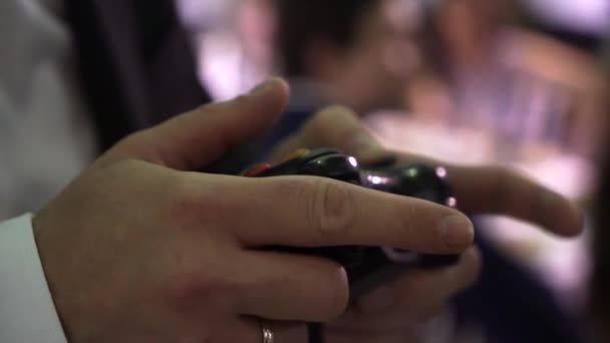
viewer distance to the black game controller at <379, 180> (metres) = 0.31
